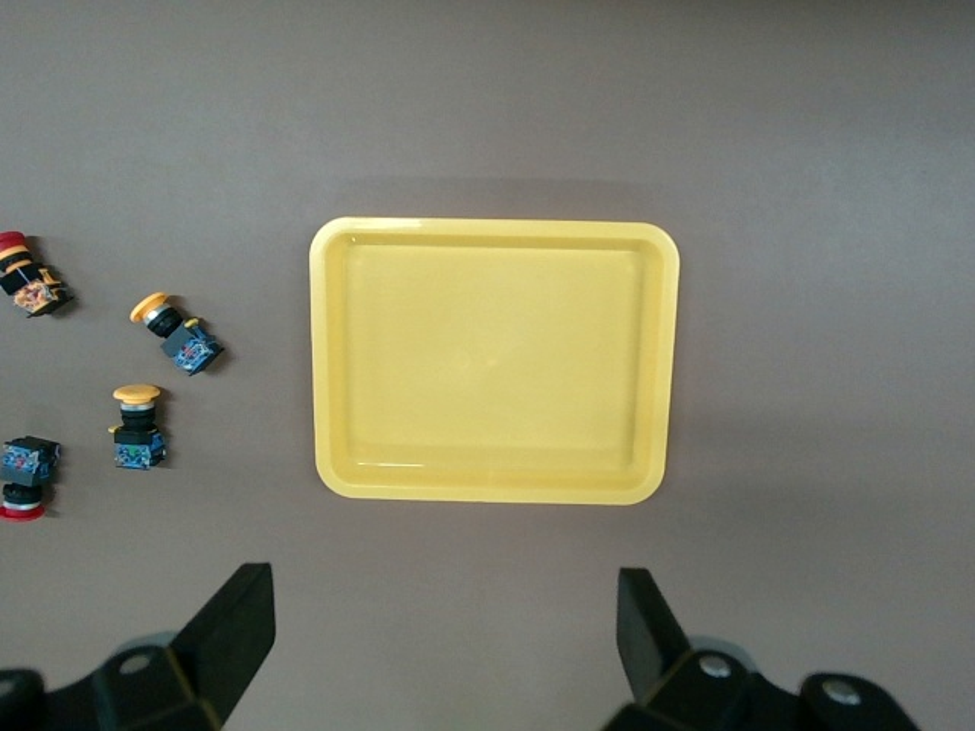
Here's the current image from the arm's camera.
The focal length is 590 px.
Check whether the yellow tray measures more than 100 mm from side to side. True or false?
=> true
Quick one: depth of the yellow tray in millimeters?
=> 548
